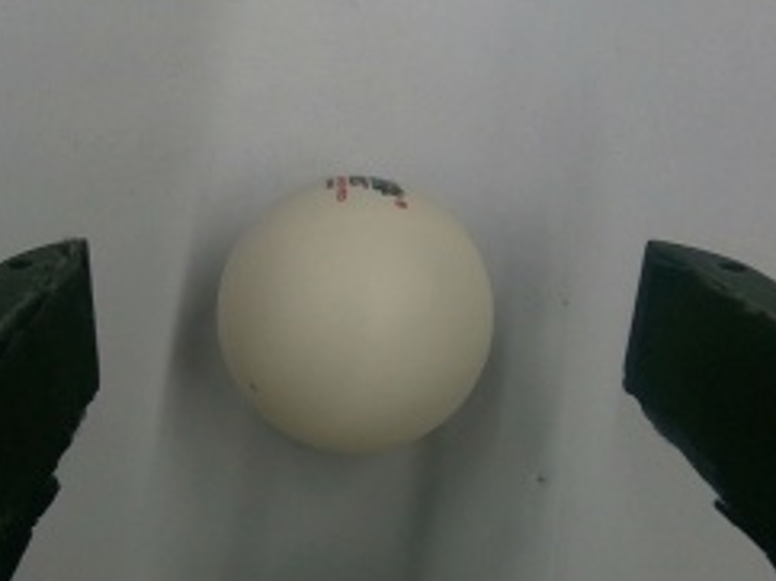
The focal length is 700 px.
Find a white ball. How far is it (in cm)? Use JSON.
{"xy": [357, 338], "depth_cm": 9.0}
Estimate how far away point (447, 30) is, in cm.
13.0
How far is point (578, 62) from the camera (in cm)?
12.8
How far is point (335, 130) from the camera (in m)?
0.130
